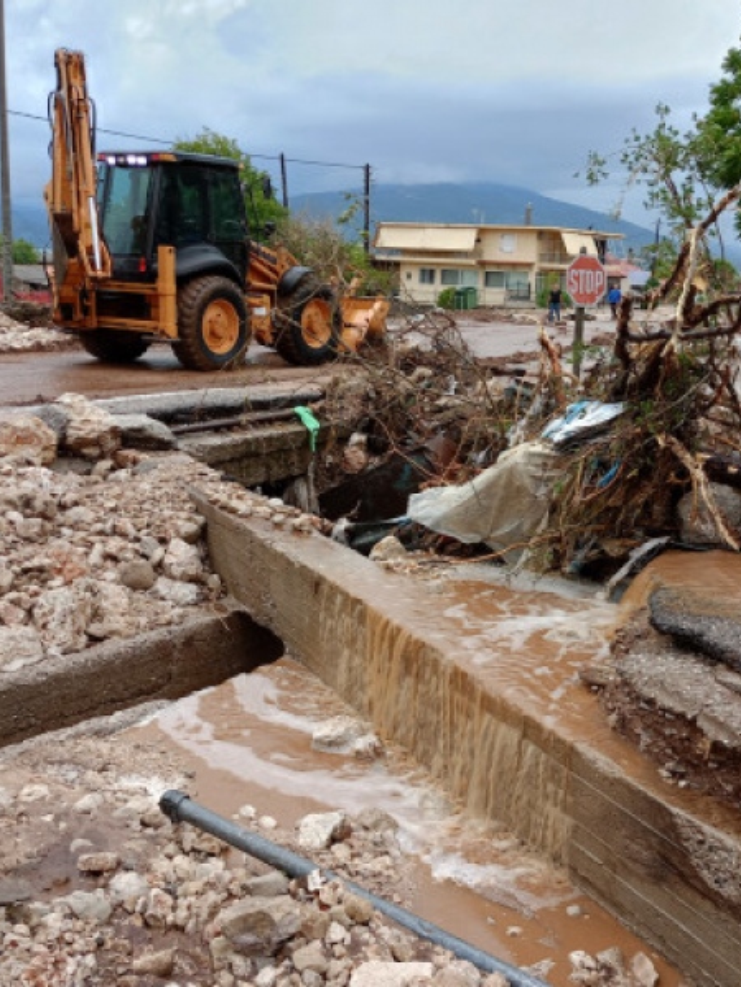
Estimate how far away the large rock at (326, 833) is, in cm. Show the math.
Endpoints: (296, 830), (351, 830)
Physical size ≈ 22.9 cm
Apparent size = 351 - 296 = 55 px
Focal length ≈ 960 px
Depth = focal length * physical size / apparent size = 960 * 22.9 / 55 = 399.7 cm
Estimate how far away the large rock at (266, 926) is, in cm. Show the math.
Endpoints: (215, 923), (305, 920)
Physical size ≈ 29.8 cm
Apparent size = sqrt((305 - 215)^2 + (923 - 920)^2) = 90 px
Depth = focal length * physical size / apparent size = 960 * 29.8 / 90 = 317.9 cm
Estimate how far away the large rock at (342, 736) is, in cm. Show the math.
Endpoints: (310, 733), (381, 745)
Physical size ≈ 37.9 cm
Apparent size = sqrt((381 - 310)^2 + (745 - 733)^2) = 72 px
Depth = focal length * physical size / apparent size = 960 * 37.9 / 72 = 505.3 cm
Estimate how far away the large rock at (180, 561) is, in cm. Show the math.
Endpoints: (178, 537), (178, 580)
Physical size ≈ 29.5 cm
Apparent size = 580 - 537 = 43 px
Depth = focal length * physical size / apparent size = 960 * 29.5 / 43 = 658.6 cm
